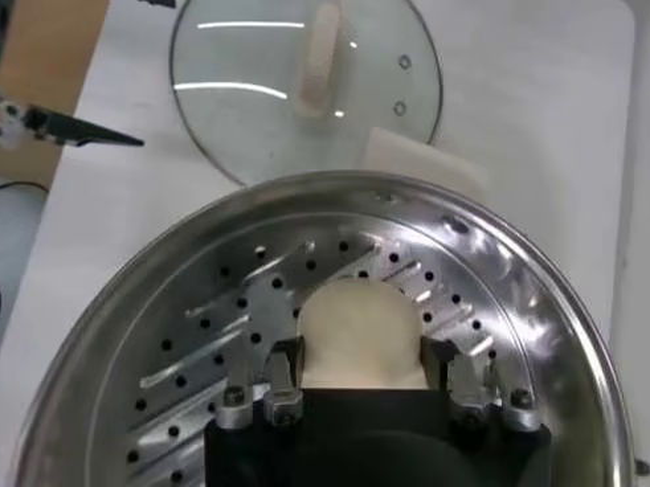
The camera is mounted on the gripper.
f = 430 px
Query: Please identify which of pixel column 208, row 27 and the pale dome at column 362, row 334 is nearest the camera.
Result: the pale dome at column 362, row 334
